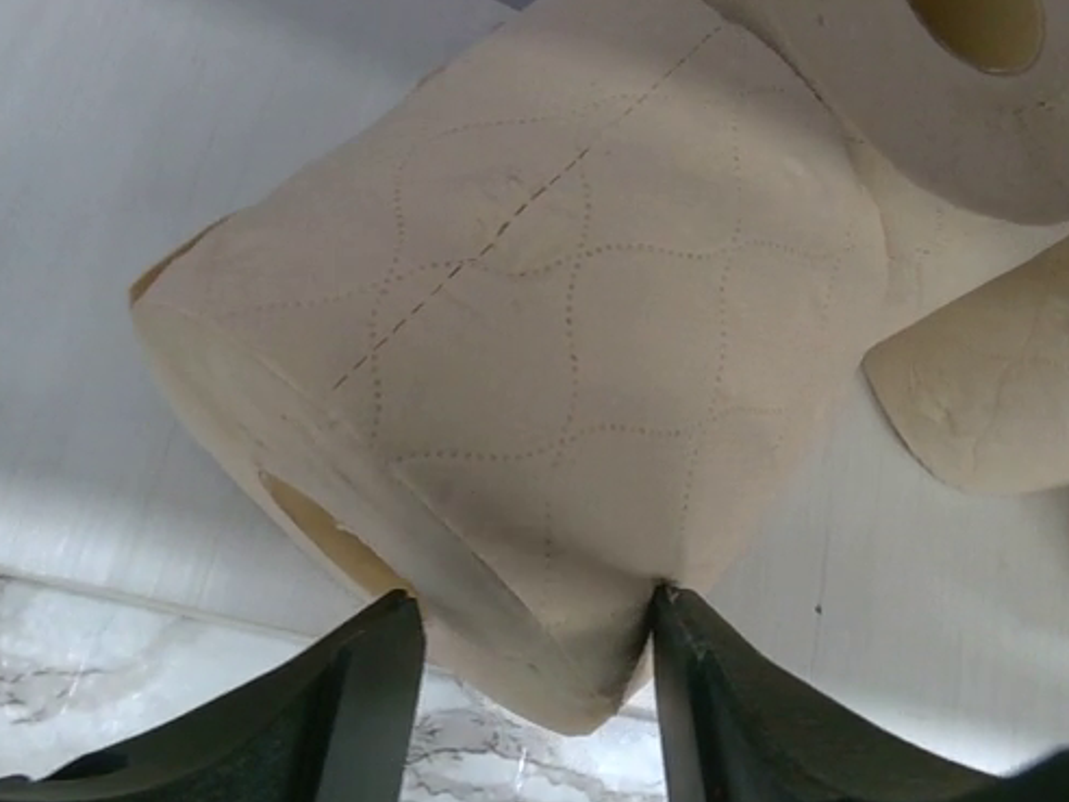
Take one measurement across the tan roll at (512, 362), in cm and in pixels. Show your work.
Physical size ~ 12.4 cm
Opposite edges: (320, 555), (797, 78)
Apparent size = sqrt((797 - 320)**2 + (555 - 78)**2) = 675 px
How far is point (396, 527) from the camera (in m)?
0.13
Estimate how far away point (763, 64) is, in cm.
15.0
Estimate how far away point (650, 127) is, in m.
0.14
